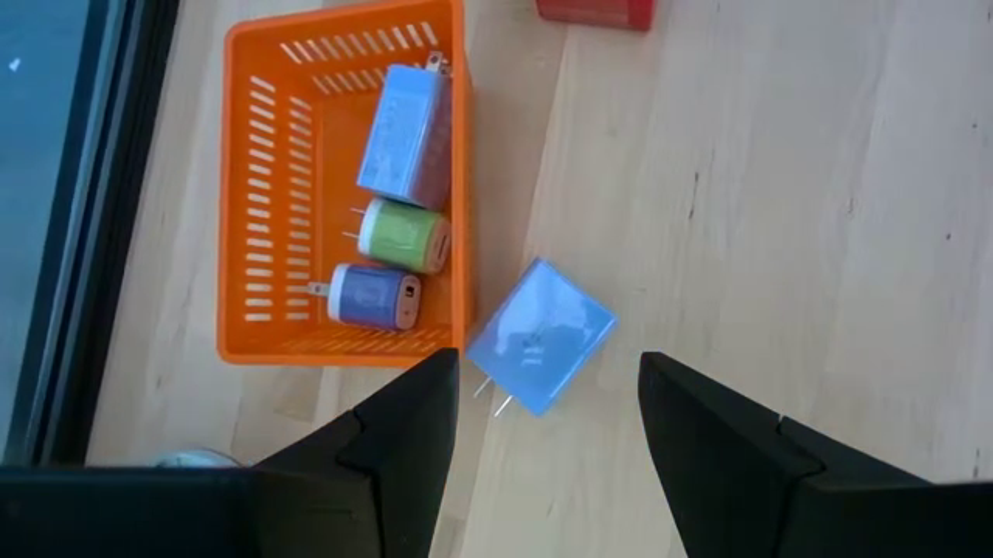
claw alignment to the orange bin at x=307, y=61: 0.11 m left; 0.07 m up
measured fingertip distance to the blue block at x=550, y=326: 0.11 m
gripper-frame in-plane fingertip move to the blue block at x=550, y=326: 0.01 m right; 0.04 m down
